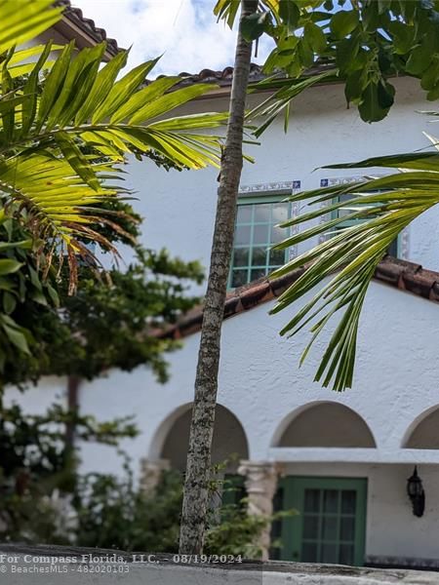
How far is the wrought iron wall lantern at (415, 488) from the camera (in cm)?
654.3
